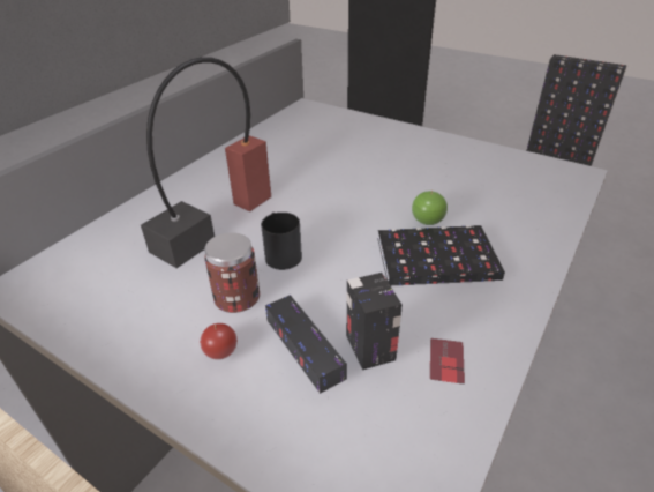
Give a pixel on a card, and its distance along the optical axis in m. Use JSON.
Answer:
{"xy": [446, 360], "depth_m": 0.807}

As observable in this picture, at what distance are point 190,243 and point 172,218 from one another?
0.061m

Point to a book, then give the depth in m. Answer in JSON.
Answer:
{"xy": [438, 255], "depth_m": 0.983}

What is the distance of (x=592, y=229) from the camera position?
264.7 cm

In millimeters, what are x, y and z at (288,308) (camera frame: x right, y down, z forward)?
(-65, 108, 849)

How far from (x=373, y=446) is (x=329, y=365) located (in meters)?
0.130

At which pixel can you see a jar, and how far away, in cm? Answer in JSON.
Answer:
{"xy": [232, 271], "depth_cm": 83.2}

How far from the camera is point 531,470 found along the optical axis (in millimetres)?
1628

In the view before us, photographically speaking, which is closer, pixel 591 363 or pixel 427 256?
pixel 427 256

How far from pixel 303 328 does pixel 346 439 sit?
189 mm

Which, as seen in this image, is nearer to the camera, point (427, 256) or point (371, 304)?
point (371, 304)

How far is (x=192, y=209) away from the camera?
102.9 cm

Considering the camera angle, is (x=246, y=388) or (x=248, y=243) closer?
(x=246, y=388)

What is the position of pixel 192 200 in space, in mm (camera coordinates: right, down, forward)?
(-326, -110, 1195)

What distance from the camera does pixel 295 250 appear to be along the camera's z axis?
0.974 metres

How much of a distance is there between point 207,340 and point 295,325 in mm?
144

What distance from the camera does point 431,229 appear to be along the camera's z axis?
3.453 feet

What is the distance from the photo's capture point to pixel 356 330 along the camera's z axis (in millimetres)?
776

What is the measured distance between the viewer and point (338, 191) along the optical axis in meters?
1.217

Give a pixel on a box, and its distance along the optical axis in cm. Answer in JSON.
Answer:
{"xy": [373, 320], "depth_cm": 72.9}

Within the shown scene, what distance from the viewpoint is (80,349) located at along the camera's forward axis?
2.747 ft
